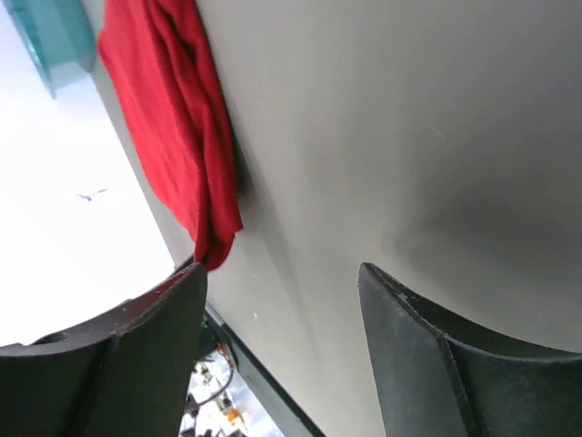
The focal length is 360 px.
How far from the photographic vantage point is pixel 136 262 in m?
0.931

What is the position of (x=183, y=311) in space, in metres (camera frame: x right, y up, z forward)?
(-0.034, -0.029, 0.114)

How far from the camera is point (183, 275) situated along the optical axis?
4.87 inches

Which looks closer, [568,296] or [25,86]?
[568,296]

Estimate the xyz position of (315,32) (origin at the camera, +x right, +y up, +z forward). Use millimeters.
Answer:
(9, 74, 139)

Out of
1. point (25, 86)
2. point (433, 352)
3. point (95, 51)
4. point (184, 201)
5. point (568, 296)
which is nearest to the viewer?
point (433, 352)

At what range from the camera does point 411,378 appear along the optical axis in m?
0.088

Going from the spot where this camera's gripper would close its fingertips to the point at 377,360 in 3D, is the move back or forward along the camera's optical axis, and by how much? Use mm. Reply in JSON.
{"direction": "back", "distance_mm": 30}

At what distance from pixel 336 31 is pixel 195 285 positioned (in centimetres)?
10.6

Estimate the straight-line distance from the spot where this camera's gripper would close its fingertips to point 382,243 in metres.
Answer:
0.048

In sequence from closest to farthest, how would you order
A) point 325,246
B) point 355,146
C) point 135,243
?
point 355,146 → point 325,246 → point 135,243

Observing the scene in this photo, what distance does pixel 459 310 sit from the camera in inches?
5.44

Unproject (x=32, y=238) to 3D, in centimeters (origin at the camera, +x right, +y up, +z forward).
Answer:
(-58.7, -3.9, 79.9)

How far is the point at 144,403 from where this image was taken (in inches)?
3.28

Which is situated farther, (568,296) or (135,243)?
(135,243)

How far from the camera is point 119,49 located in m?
0.287

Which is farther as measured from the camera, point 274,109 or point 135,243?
point 135,243

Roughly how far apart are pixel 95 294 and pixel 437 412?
3.229ft

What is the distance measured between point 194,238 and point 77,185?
61.8 cm

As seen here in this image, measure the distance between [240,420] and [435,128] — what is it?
1262mm

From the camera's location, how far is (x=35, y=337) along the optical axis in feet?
2.766

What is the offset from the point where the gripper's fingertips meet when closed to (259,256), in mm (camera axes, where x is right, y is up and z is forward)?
(-24, -10, 166)

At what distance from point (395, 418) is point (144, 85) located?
0.287m

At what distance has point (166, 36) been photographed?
21.4 cm

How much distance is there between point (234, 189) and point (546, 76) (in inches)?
7.77

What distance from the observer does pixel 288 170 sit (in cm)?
20.6

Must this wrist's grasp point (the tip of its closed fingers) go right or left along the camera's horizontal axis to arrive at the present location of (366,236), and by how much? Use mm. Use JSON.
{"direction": "right", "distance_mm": 40}
